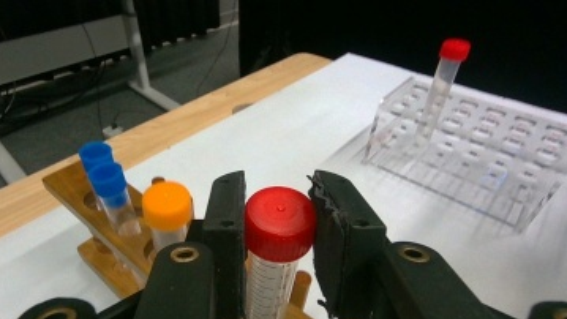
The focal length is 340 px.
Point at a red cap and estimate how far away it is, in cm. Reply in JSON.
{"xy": [280, 228], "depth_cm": 8.5}
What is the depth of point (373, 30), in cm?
112.9
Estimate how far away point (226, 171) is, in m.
0.362
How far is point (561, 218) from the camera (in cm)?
31.2
